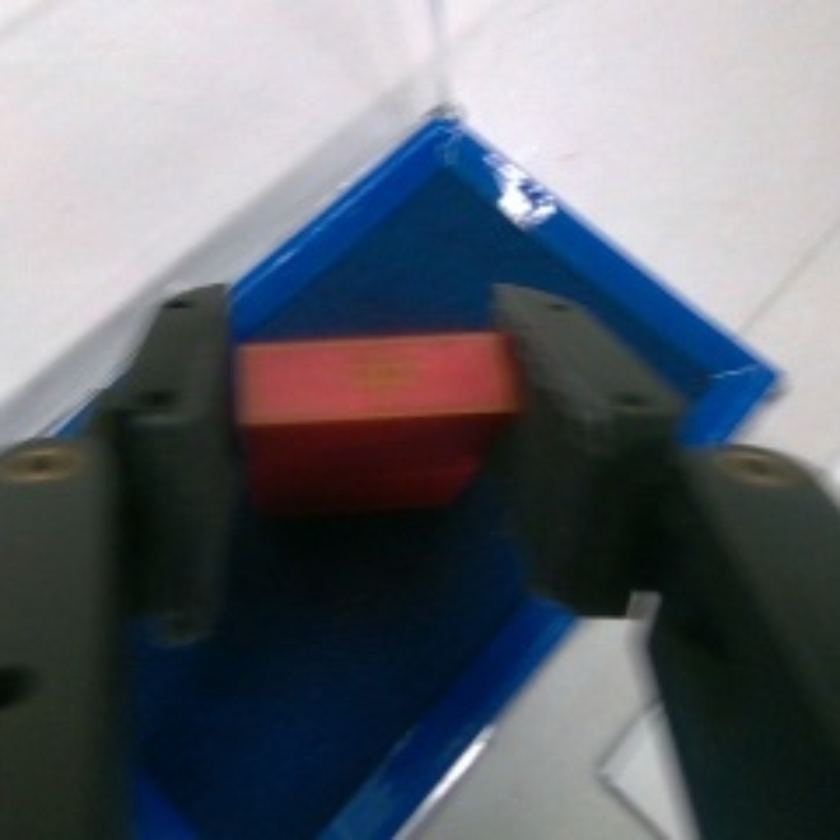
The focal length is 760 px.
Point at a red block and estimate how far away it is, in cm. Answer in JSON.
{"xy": [372, 421], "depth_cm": 9.5}
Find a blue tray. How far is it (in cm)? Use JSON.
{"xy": [687, 358], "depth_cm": 13.9}
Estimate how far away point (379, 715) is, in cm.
11.5
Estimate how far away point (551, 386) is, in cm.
8.5
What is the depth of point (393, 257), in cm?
14.4
